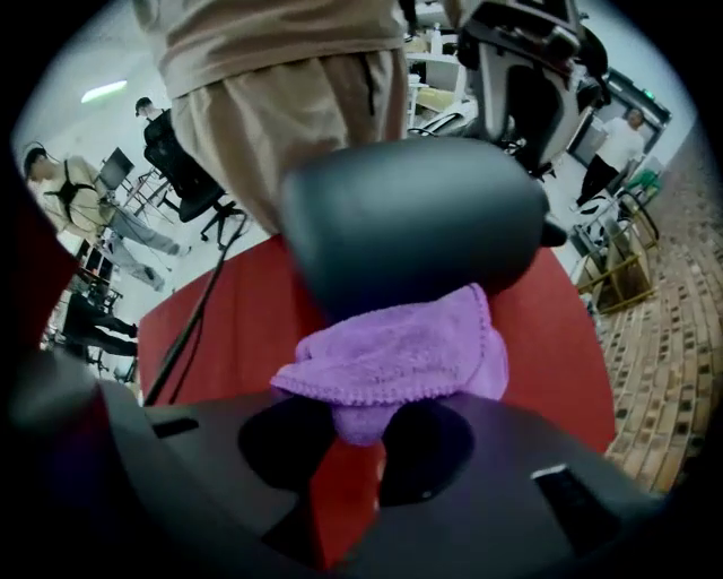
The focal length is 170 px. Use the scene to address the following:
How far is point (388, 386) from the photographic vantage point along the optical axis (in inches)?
2.57

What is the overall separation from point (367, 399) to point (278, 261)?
0.21 m

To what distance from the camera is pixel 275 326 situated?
183mm

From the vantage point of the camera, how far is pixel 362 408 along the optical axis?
6.7 cm

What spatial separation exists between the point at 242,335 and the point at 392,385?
19.7cm

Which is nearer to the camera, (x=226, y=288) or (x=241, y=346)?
(x=241, y=346)

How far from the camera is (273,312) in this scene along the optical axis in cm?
18.9

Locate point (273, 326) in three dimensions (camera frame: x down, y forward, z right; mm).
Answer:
(46, 183, -99)

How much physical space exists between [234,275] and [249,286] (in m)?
0.04

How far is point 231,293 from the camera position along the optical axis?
205 mm

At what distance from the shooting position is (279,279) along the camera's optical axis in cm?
20.5

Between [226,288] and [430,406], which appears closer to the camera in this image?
[430,406]

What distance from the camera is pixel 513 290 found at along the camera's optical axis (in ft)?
0.58

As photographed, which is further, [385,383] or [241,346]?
[241,346]

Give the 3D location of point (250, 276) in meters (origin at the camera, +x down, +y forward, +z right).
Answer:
(-0.014, 0.212, -0.150)

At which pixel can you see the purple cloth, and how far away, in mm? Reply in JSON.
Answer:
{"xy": [395, 355], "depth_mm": 71}

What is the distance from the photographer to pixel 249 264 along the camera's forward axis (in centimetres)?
22.0

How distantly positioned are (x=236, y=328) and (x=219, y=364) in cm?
5.4
